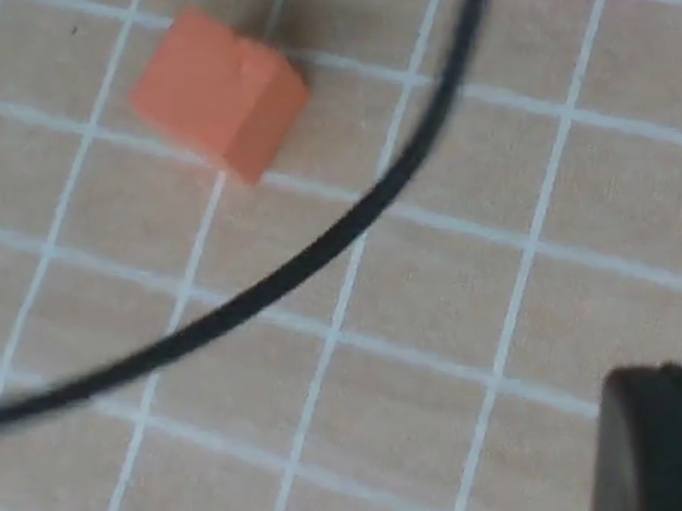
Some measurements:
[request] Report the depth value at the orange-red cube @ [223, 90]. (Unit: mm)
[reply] roughly 393 millimeters
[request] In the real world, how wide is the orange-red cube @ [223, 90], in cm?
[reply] roughly 4.6 centimeters
